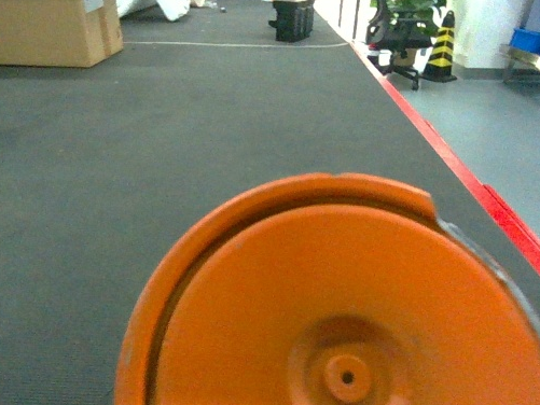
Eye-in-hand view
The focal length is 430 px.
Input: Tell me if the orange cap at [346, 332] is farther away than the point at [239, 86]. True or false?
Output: false
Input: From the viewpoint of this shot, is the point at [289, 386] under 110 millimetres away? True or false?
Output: true
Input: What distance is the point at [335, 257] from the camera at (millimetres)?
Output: Relative to the camera, the point at [335, 257] sits at a depth of 74 millimetres.
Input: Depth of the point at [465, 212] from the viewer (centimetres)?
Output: Looking through the camera, the point at [465, 212] is about 57 centimetres away.
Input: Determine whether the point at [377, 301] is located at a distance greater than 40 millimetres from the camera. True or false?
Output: true
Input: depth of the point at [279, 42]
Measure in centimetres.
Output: The point at [279, 42] is at a depth of 154 centimetres.
